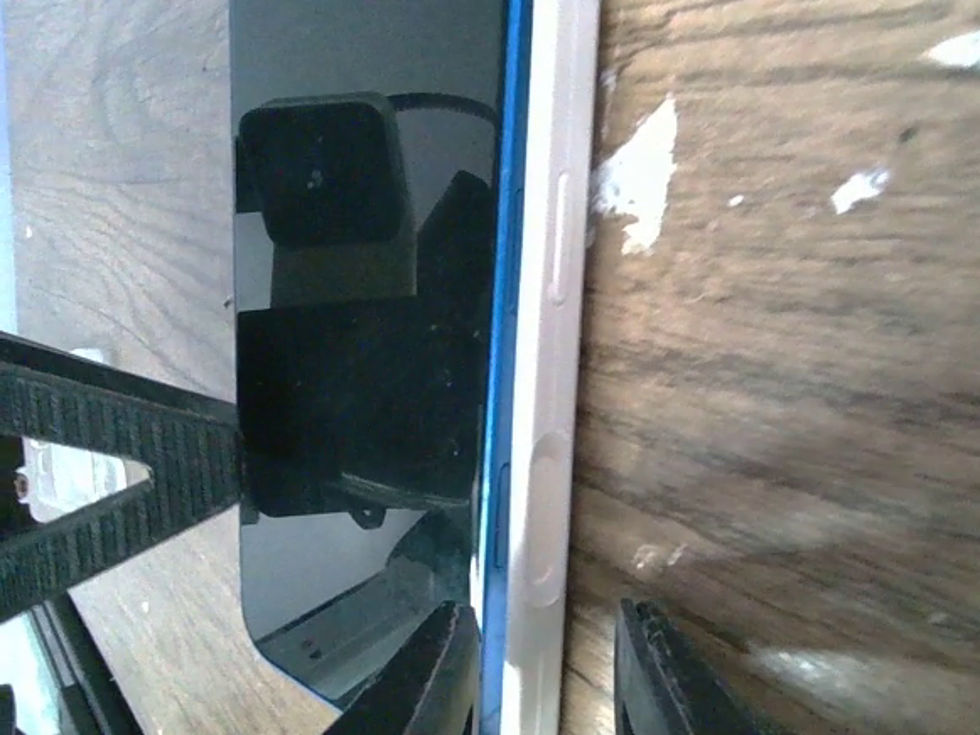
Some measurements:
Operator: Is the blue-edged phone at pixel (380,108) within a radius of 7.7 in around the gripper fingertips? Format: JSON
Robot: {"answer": true}
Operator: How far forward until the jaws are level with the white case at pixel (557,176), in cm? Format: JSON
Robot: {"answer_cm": 2.3}
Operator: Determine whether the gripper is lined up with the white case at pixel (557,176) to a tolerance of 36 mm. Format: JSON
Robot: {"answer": false}
